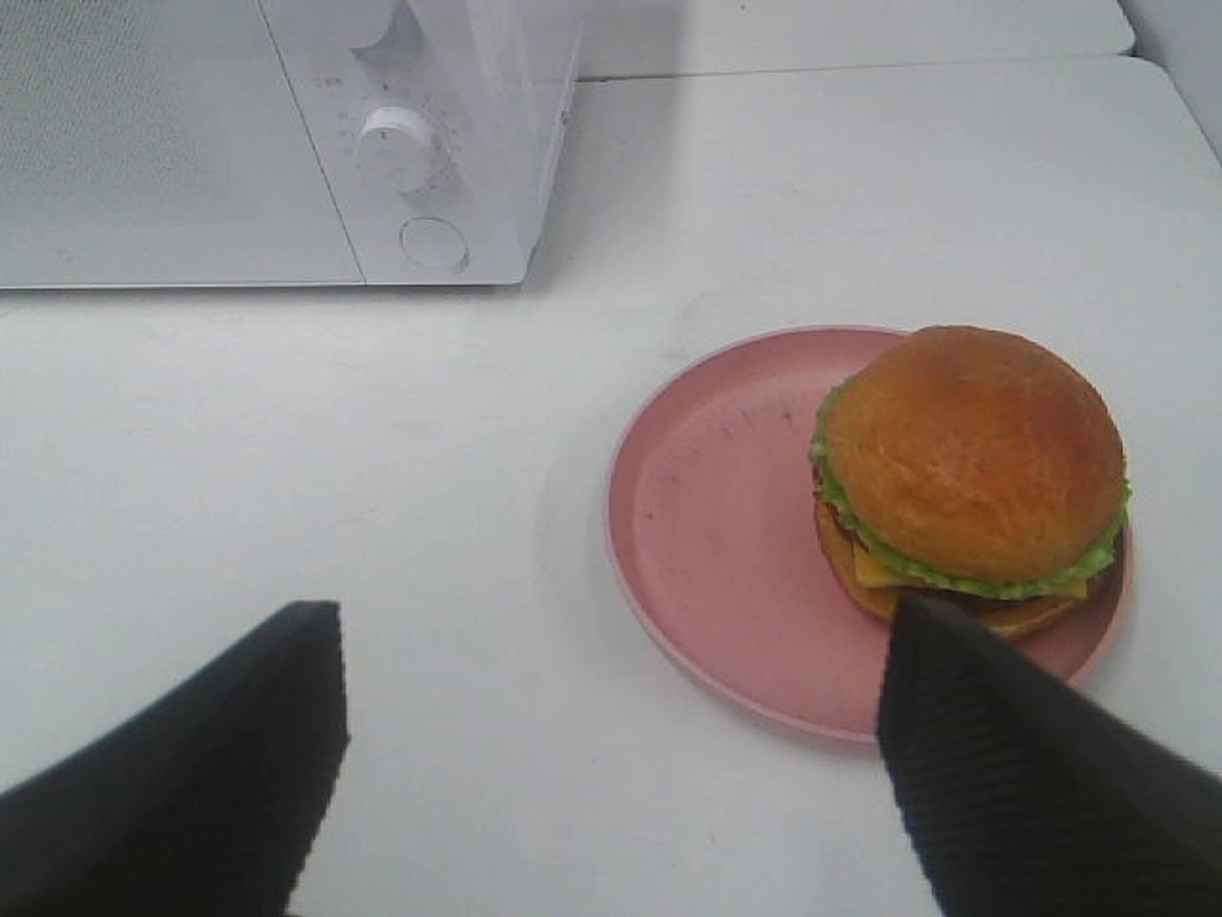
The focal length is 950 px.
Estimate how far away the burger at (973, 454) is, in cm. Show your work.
True span ≈ 9.5 cm
Edges: (954, 591), (992, 331)
Span in the image = √((992 - 954)² + (591 - 331)²) = 263 px
Depth = focal length · true span / span in the image = 950 · 9.5 / 263 = 34.3 cm
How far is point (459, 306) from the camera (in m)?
0.553
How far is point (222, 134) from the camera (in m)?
0.479
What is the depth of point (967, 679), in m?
0.097
